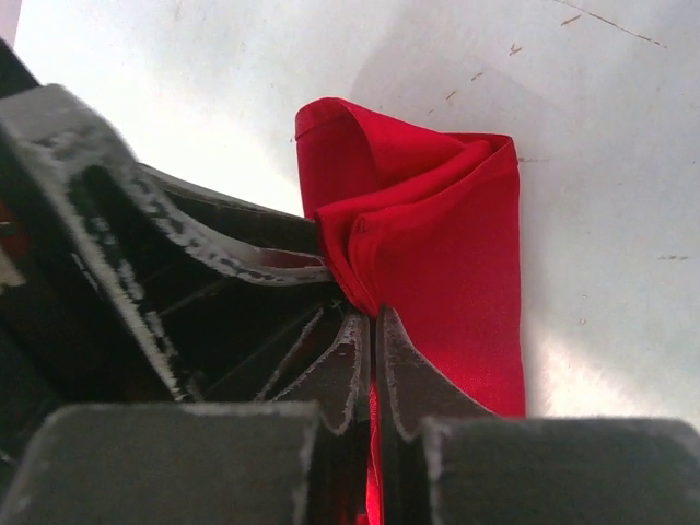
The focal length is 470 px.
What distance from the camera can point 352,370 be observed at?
0.093 meters

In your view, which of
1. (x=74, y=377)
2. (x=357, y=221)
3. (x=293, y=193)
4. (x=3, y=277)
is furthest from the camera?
(x=293, y=193)

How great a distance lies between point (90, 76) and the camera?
31.3cm

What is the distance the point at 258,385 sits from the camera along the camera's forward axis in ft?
0.388

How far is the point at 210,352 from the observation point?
107 millimetres

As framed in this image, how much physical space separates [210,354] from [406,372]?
0.146ft

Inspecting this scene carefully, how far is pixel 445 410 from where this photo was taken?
0.243 feet

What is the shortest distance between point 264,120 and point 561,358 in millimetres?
169

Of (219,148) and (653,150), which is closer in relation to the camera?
(653,150)

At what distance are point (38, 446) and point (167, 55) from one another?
278 mm

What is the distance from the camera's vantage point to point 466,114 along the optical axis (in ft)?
0.568

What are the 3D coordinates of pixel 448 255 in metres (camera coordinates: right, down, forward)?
(0.032, -0.002, 0.150)

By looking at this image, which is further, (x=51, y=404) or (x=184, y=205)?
(x=184, y=205)

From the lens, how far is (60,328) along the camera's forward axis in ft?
0.268

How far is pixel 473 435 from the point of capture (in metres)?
0.032

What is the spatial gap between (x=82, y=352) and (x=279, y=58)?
176 mm

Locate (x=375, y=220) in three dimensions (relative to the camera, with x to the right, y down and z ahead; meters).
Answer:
(0.007, -0.012, 0.130)
